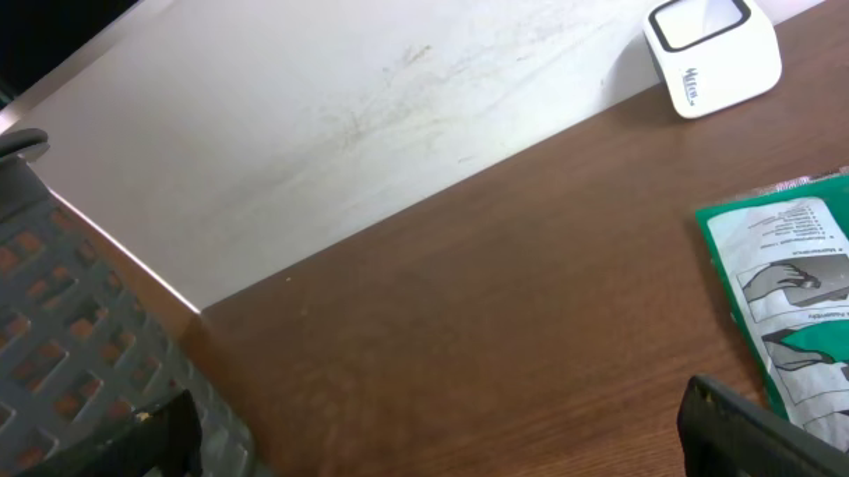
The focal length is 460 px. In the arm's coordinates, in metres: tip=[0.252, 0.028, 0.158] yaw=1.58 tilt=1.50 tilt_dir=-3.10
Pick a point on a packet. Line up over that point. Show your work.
Packet: pixel (788, 236)
Spot straight below the gripper: below the image
Offset right in the image ≈ 0.162 m
Offset up in the image ≈ 0.168 m
Image right, in the arm's axes = (cos(yaw), sin(yaw)) = (cos(1.58), sin(1.58)) = (-0.009, 1.000)
Image up, in the arm's axes = (-sin(yaw), cos(yaw)) = (-1.000, -0.009)
Move = offset right × image right + offset up × image up = 0.162 × (-0.009, 1.000) + 0.168 × (-1.000, -0.009) = (-0.169, 0.160) m
Target = tip + move = (0.252, 0.028) + (-0.169, 0.160) = (0.083, 0.188) m
Distance to move = √((-0.169)² + 0.160²) = 0.233 m
Lined up before the move (within 0.02 m)? 0.233 ≥ 0.02, so no
